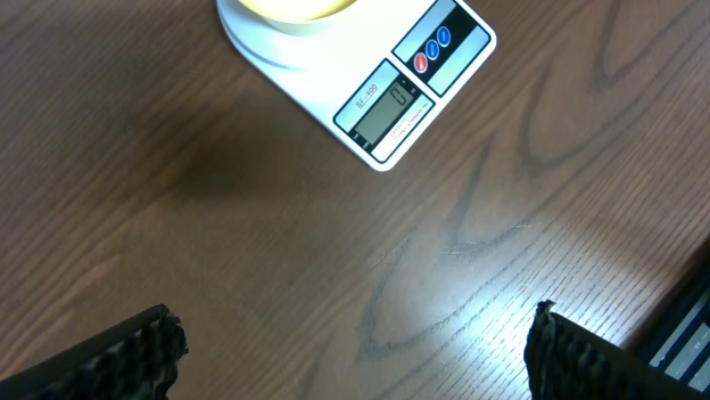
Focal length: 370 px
Depth of pixel (525, 276) from the viewer? Roughly is fine.
approx. 307 mm
Depth of pixel (313, 215) from the viewer? Roughly is fine.
approx. 314 mm
Depth of pixel (247, 136) from the viewer? Roughly is fine.
approx. 318 mm
Depth of pixel (193, 68) from the viewer? Roughly is fine.
approx. 322 mm
Depth of pixel (36, 31) from the viewer? Roughly is fine.
approx. 327 mm
Depth of pixel (429, 149) from the viewer? Roughly is fine.
approx. 314 mm
